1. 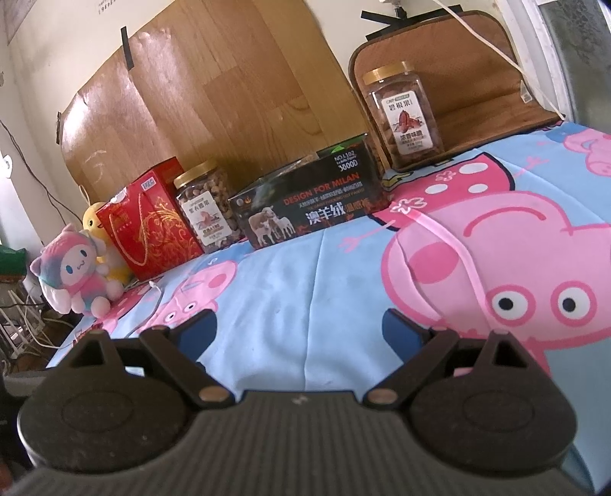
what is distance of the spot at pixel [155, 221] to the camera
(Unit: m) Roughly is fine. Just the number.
0.50
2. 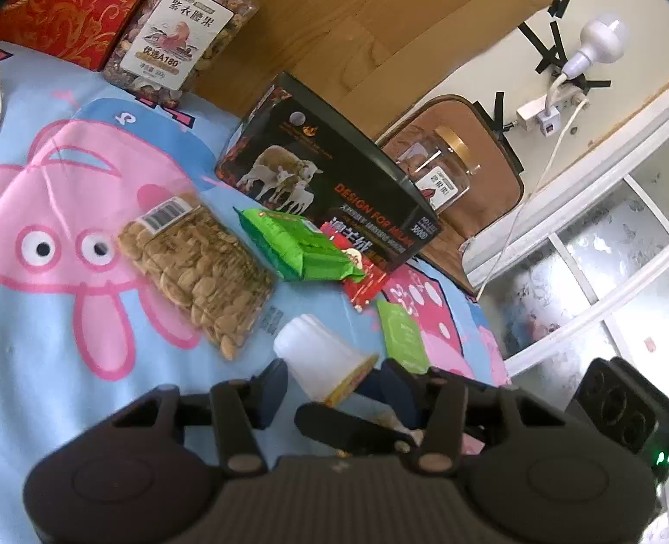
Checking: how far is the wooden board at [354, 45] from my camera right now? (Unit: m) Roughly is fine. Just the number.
0.35
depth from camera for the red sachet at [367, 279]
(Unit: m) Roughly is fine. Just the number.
0.26
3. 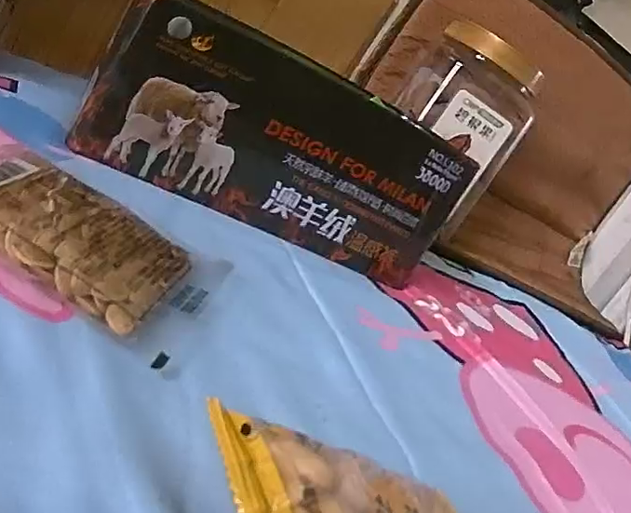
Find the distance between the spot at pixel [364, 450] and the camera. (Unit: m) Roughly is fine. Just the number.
0.22
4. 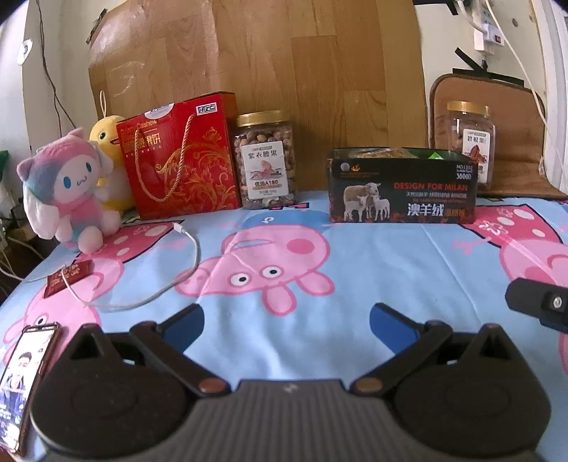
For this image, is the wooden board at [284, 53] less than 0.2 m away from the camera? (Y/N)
N
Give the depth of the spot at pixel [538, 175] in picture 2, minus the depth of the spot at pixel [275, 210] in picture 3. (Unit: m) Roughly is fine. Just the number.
0.25
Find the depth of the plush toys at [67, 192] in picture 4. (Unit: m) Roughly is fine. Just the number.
0.28
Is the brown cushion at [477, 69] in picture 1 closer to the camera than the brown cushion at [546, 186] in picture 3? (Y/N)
Y
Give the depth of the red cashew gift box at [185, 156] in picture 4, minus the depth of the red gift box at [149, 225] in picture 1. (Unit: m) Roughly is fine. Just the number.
-0.12
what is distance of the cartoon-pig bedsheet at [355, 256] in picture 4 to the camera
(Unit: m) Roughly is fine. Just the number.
0.26
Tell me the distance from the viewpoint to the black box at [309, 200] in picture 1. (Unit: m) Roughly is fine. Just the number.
0.34
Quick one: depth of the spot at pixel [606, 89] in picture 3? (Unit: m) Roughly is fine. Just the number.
0.66
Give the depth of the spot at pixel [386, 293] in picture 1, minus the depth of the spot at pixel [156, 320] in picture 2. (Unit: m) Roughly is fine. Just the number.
0.07
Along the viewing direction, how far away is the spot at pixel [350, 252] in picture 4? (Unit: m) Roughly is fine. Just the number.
0.27
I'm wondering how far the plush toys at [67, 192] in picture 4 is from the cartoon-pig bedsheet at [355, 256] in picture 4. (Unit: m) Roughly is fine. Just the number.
0.41
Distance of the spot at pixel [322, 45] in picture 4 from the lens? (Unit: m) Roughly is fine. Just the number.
0.39
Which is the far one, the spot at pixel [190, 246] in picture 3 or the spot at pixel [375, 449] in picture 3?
spot at pixel [190, 246] in picture 3
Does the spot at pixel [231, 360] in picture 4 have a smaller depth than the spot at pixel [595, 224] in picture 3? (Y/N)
Y
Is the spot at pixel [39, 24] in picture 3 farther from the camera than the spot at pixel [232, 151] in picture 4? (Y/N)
Y
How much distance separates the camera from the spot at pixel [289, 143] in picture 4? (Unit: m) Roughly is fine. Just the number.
0.38
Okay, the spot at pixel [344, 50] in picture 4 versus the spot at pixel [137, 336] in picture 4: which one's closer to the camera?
spot at pixel [137, 336] in picture 4
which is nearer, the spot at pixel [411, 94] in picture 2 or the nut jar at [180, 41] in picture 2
nut jar at [180, 41] in picture 2
